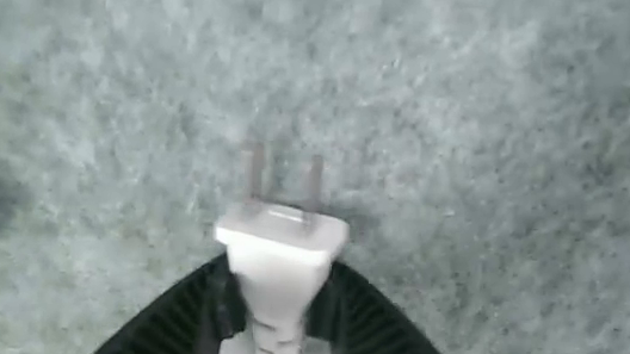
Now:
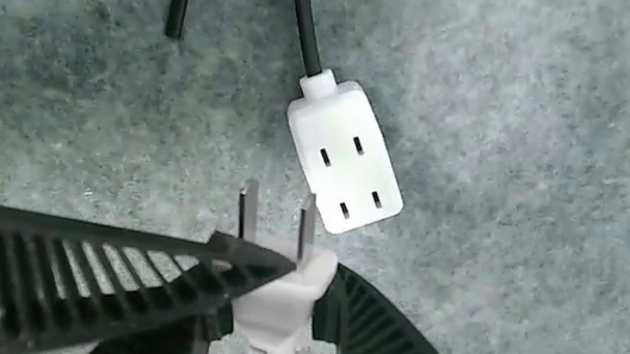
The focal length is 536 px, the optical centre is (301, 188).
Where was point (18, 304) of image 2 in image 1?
on the gripper
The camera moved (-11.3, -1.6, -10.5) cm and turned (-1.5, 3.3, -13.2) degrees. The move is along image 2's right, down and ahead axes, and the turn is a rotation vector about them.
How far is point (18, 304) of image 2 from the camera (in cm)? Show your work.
In image 1: it moves with the camera, so can't triangulate
Estimated depth ~ 7.8 cm
